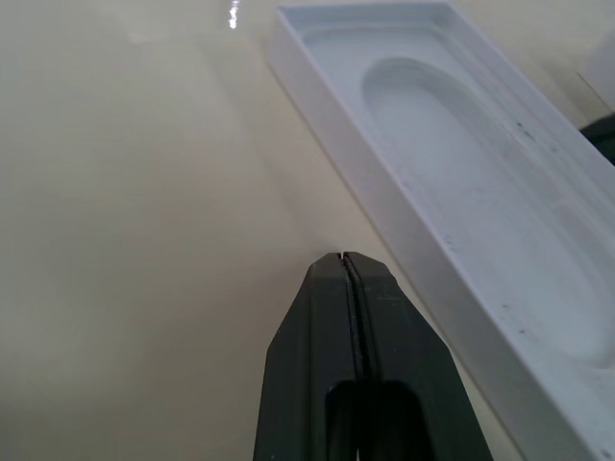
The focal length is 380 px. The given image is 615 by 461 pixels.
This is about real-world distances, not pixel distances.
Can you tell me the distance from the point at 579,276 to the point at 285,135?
0.375 feet

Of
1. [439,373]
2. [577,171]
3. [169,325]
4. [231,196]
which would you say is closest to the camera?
[439,373]

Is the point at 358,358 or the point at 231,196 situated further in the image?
the point at 231,196

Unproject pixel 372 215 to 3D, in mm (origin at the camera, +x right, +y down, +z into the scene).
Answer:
(20, -6, 116)

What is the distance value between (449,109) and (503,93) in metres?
0.028

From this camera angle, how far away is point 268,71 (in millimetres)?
136

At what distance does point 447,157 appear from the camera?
0.142 m

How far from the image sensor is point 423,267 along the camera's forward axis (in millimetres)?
105

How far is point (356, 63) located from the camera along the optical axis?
0.145 m

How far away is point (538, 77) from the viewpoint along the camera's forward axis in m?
0.197

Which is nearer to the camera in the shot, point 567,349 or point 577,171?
point 567,349

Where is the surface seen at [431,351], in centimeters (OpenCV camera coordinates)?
(2.1, 1.9, 6.3)

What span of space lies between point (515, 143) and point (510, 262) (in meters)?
0.056

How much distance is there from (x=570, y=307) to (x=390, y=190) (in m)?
0.073

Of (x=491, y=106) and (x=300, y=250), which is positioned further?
(x=491, y=106)

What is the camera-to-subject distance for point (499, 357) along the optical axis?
9.2 cm

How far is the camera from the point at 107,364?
7.9cm

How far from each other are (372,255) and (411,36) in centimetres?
11.7

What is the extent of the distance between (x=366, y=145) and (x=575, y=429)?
8.8 centimetres

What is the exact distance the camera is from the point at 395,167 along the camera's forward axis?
11.3cm

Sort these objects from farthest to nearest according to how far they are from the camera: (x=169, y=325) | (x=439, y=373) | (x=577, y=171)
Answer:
1. (x=577, y=171)
2. (x=169, y=325)
3. (x=439, y=373)

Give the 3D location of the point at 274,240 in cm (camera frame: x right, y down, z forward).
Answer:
(-0.9, 0.2, 10.3)

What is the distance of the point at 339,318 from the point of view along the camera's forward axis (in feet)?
0.218
